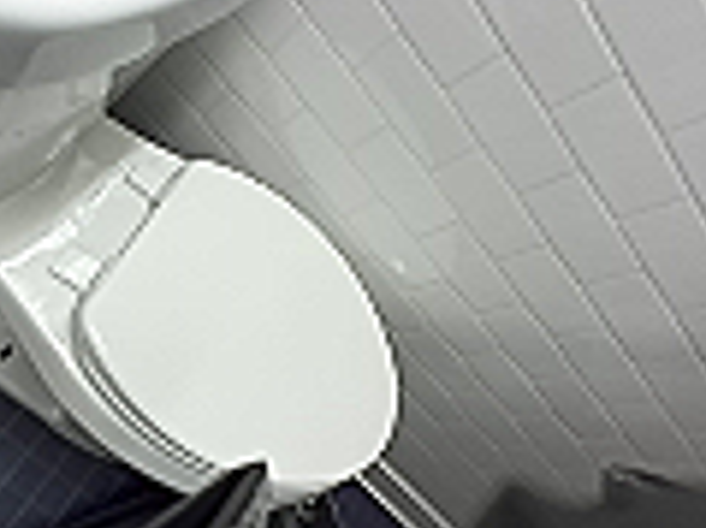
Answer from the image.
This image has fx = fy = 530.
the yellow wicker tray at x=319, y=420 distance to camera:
no yellow wicker tray in view
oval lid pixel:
x=240, y=341
